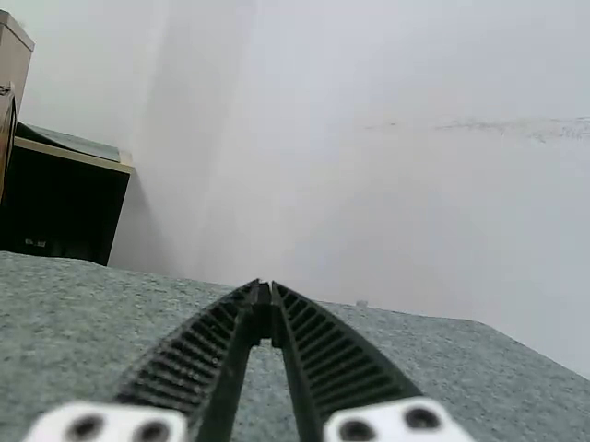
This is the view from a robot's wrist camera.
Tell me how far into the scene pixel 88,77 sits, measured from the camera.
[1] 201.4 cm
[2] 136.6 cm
2

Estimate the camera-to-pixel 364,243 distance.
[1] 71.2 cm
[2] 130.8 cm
1

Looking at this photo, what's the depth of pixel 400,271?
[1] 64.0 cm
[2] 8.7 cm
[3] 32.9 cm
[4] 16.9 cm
1

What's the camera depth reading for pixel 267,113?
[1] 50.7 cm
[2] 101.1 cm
2

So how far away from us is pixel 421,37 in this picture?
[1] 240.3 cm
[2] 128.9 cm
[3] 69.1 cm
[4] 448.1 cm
3

